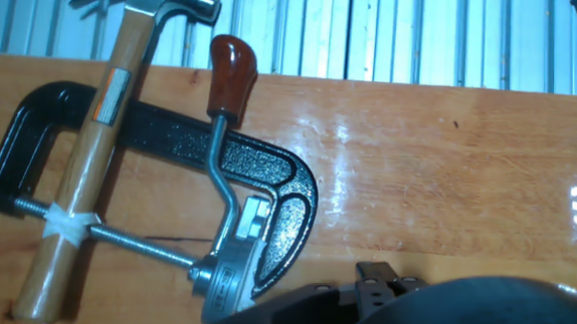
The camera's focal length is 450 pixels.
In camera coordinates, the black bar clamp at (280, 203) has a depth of 418 mm.
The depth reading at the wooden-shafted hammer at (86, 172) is 392 mm.
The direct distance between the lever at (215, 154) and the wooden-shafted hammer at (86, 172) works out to 109 mm.
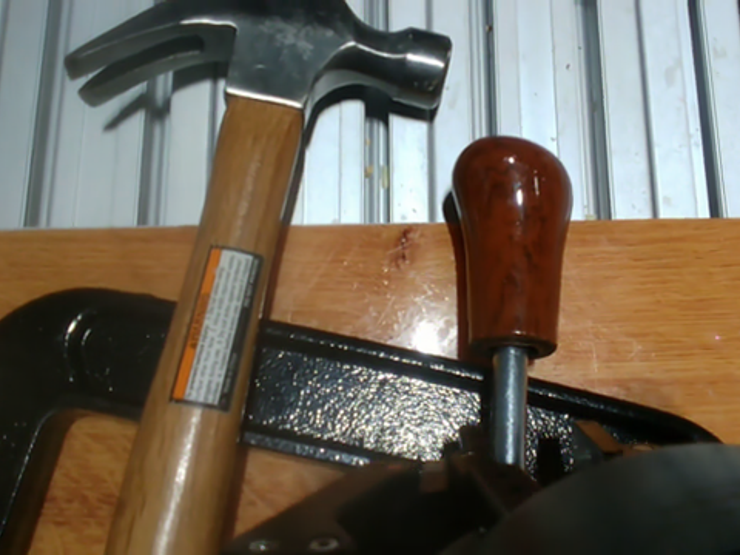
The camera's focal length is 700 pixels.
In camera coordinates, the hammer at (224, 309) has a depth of 233 mm.
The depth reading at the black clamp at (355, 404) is 251 mm.
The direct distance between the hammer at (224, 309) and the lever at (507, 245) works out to 97 mm.
